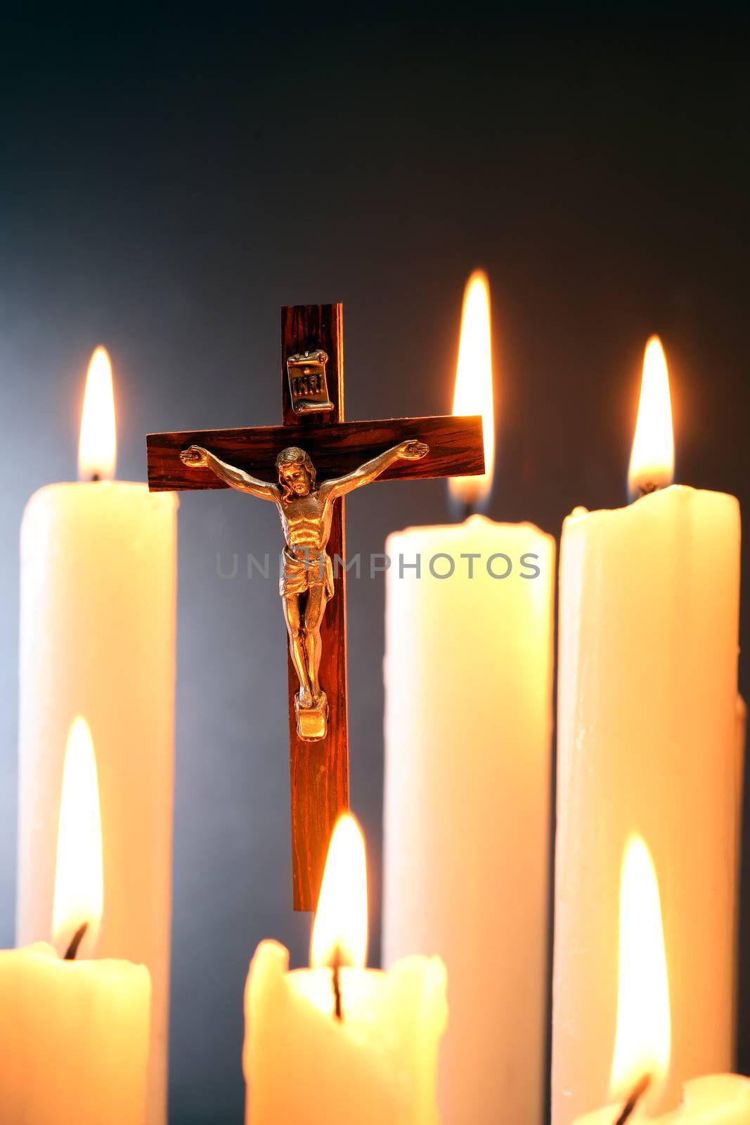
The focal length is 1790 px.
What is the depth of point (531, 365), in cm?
37.2
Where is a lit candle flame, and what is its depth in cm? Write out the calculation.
Location: (641, 981)
Edge pixels: (639, 837), (646, 1107)
Size in the image = √((646 - 639)² + (1107 - 837)²) = 270 px
Actual size ≈ 3.2 cm
Distance = focal length · actual size / size in the image = 1790 · 3.2 / 270 = 21.2 cm
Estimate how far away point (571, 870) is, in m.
0.252
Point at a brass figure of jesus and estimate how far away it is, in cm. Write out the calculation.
Location: (304, 551)
Edge pixels: (301, 450), (311, 740)
Size in the image = √((311 - 301)² + (740 - 450)²) = 290 px
Actual size ≈ 4.8 cm
Distance = focal length · actual size / size in the image = 1790 · 4.8 / 290 = 29.6 cm
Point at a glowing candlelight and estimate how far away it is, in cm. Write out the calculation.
Location: (474, 387)
Edge pixels: (474, 509), (477, 270)
Size in the image = √((477 - 474)² + (509 - 270)²) = 239 px
Actual size ≈ 3.8 cm
Distance = focal length · actual size / size in the image = 1790 · 3.8 / 239 = 28.5 cm
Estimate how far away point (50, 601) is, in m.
0.277
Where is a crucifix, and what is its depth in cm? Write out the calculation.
Location: (313, 539)
Edge pixels: (313, 908), (317, 305)
Size in the image = √((317 - 313)² + (908 - 305)²) = 603 px
Actual size ≈ 10.1 cm
Distance = focal length · actual size / size in the image = 1790 · 10.1 / 603 = 30.0 cm
